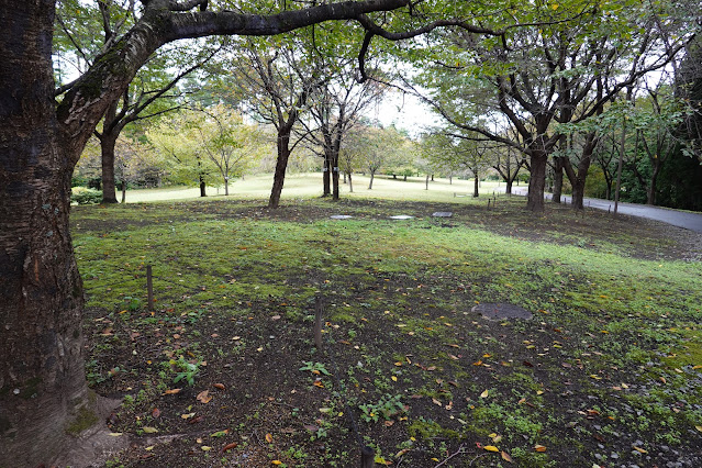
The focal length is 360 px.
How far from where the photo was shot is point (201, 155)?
27.5 metres

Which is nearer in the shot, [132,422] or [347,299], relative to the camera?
[132,422]

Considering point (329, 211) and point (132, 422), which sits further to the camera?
point (329, 211)

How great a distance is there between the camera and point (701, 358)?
4.22 metres

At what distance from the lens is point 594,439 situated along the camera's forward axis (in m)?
2.96

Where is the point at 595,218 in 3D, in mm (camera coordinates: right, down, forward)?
(12336, -802, 18141)

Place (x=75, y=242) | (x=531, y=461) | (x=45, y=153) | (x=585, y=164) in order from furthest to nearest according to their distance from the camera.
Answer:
(x=585, y=164) → (x=75, y=242) → (x=531, y=461) → (x=45, y=153)

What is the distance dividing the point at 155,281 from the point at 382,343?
3604 millimetres

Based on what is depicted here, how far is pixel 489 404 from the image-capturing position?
3334 millimetres

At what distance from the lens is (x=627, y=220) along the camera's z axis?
60.8ft

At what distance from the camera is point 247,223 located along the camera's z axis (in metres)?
11.3

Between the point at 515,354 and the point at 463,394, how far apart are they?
46.7 inches

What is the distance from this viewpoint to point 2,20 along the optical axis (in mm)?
2039

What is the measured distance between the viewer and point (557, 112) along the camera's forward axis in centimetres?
1546

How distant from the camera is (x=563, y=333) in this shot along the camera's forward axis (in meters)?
4.80

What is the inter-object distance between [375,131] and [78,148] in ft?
93.1

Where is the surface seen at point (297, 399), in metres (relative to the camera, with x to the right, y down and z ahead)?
(-0.47, 1.45, 3.17)

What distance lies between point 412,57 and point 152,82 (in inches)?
528

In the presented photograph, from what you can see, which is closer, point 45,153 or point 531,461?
point 45,153

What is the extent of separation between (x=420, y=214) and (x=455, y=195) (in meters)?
22.4

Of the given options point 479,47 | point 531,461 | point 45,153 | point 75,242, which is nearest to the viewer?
point 45,153

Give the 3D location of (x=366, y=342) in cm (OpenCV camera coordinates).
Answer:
(18, 127, 424)

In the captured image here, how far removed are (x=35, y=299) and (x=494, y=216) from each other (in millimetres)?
17154
